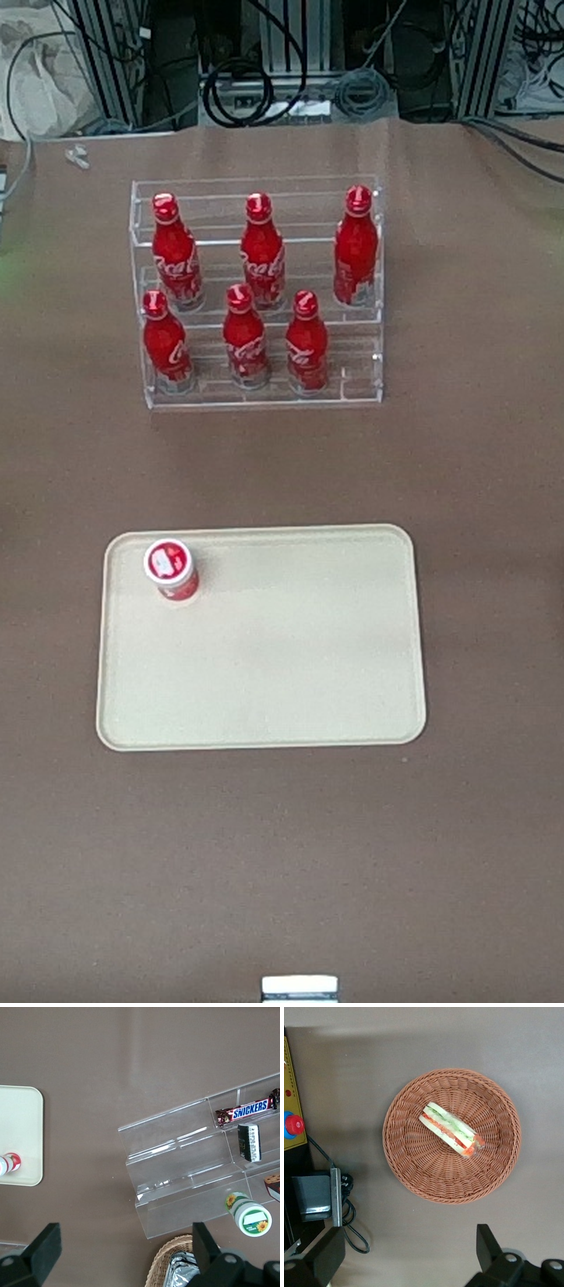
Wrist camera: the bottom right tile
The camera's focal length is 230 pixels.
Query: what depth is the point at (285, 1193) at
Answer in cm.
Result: Estimated at 47.8 centimetres.
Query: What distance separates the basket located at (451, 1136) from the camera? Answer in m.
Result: It's roughly 0.448 metres from the lens.
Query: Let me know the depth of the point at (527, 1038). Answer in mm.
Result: Around 469 millimetres.
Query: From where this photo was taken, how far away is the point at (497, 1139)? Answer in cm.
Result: Close to 50.8 centimetres.
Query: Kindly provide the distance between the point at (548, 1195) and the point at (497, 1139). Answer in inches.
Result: Looks like 7.9 inches.
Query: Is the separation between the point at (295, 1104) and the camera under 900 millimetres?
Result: yes
